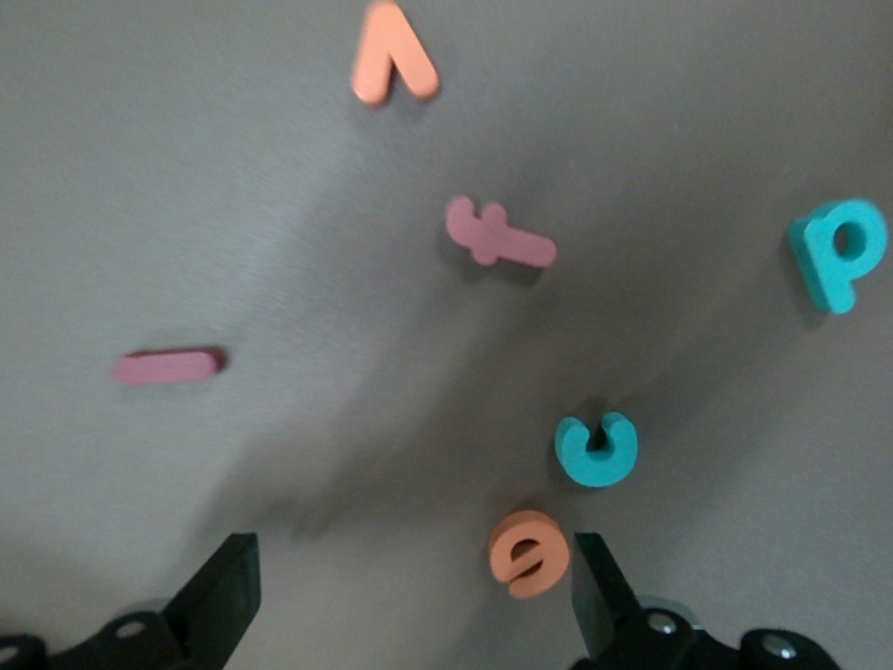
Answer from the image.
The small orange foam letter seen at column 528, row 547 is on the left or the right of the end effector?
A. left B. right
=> B
